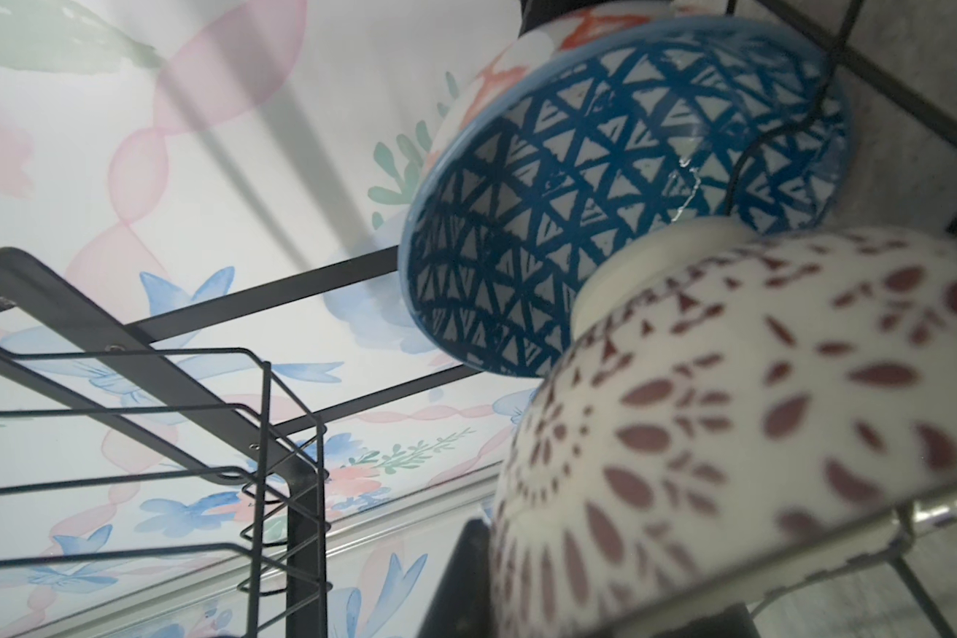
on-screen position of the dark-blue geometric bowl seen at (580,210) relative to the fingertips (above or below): Above.
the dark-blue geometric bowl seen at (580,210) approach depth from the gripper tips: 10.6 centimeters.
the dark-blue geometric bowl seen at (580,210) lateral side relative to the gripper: Right.
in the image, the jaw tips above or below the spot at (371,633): Above.
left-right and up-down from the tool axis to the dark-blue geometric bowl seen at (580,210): Right 2.6 centimeters and up 2.5 centimeters.
